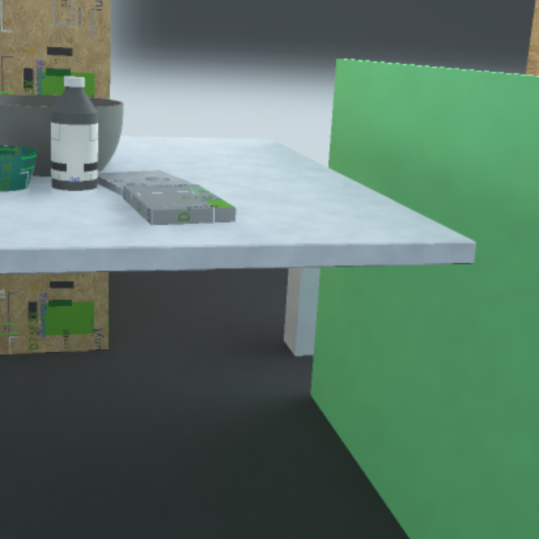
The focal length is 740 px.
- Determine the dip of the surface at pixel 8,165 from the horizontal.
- 78 deg
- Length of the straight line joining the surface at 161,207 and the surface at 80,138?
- 23.1 cm
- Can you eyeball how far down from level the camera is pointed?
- 17 deg
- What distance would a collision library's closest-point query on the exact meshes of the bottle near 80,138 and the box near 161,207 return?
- 8.0 cm
